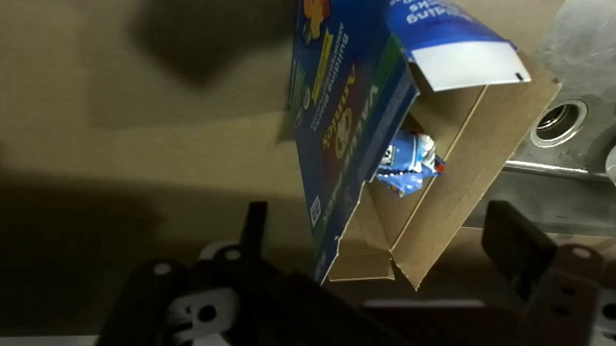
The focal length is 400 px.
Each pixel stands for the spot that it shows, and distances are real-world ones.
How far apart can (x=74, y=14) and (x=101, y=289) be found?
1.336ft

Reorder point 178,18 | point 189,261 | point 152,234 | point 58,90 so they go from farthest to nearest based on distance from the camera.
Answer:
point 189,261, point 152,234, point 58,90, point 178,18

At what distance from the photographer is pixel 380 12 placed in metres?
0.232

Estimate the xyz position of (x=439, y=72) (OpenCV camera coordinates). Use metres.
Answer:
(0.060, -0.046, 0.183)

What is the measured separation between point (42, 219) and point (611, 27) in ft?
3.010

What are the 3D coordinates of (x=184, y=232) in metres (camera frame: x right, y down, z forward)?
(-0.178, 0.086, 0.573)

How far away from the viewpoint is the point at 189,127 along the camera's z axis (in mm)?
454

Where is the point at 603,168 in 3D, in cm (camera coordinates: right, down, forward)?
(67.0, -0.9, 91.1)

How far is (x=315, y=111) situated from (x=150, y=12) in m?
0.178

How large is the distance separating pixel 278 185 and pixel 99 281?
317 mm

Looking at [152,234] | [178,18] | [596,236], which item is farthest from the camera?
[596,236]

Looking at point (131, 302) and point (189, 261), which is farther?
point (189, 261)

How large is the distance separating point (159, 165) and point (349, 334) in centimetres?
45.2

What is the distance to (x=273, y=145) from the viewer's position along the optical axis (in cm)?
49.1

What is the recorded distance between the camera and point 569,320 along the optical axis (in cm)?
8.3

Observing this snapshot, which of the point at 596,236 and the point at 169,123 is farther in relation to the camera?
the point at 596,236

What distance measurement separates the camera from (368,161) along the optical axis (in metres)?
0.221

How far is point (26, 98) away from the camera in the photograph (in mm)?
403

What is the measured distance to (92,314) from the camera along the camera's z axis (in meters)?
0.569

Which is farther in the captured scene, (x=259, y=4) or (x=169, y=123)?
(x=169, y=123)

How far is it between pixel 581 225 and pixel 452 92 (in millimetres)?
721

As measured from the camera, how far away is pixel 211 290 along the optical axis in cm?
11.1

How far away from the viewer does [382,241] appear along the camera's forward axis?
1.005ft
